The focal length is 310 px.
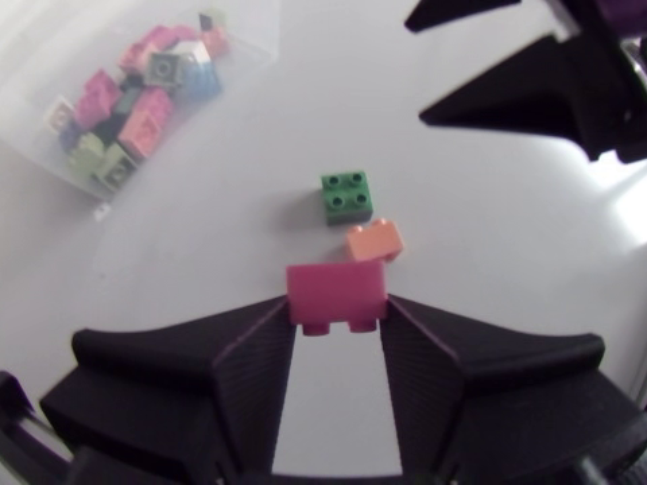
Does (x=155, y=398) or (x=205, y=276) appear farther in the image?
(x=205, y=276)

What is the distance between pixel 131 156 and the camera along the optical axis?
21.8cm

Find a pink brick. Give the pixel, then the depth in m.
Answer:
(337, 295), 0.095 m

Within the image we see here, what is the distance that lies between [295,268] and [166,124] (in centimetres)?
21.9

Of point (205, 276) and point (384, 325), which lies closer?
point (384, 325)

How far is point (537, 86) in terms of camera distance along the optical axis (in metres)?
0.080

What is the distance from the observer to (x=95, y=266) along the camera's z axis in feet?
0.695

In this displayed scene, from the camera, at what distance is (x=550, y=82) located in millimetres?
76

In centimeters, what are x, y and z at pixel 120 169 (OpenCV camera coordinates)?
(-17.5, -5.9, 21.6)

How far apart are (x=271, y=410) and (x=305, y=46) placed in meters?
0.329

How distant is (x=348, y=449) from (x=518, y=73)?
22.6 cm

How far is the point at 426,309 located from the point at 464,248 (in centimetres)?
15.1

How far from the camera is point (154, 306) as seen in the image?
7.96 inches

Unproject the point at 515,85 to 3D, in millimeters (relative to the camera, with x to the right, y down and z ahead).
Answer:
(70, -57, 85)

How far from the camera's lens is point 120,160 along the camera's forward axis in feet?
0.688

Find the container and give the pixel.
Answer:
(47,148)

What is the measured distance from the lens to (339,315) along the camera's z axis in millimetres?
95

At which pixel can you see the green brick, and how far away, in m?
[348, 197], 0.204 m

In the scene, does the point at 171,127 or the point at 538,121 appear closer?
the point at 538,121

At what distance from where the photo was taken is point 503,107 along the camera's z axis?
95 millimetres
